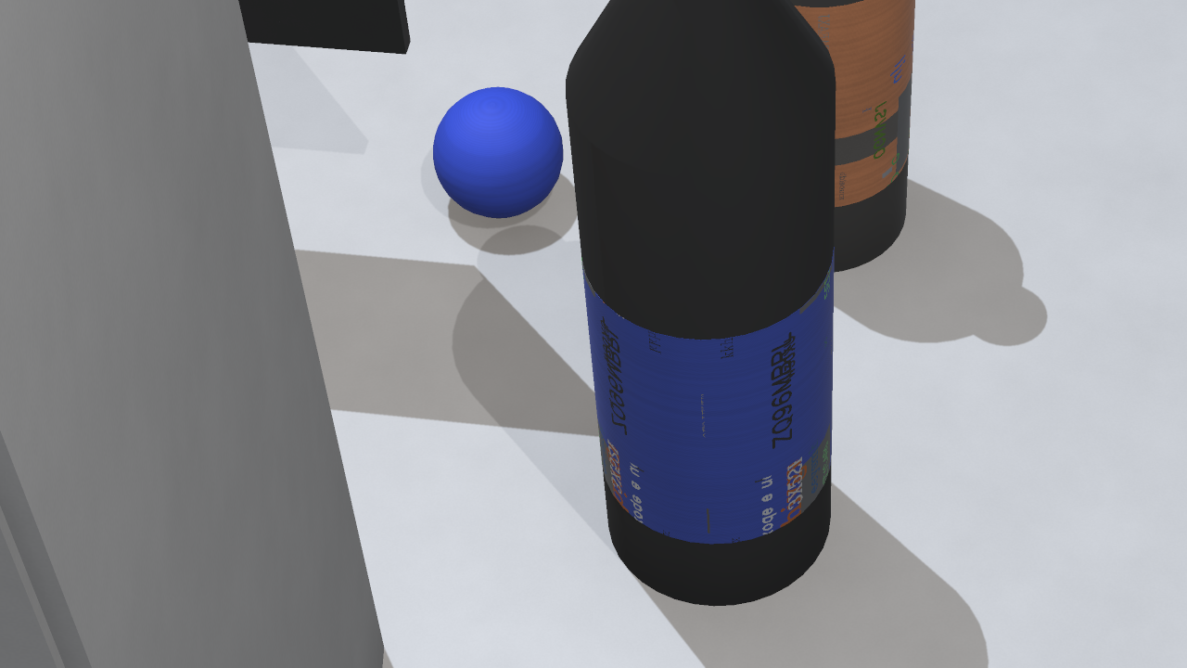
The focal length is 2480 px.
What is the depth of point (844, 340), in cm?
103.6
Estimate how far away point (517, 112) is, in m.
1.06
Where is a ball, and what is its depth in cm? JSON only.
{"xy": [498, 152], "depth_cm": 105.4}
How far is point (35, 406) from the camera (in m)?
0.49
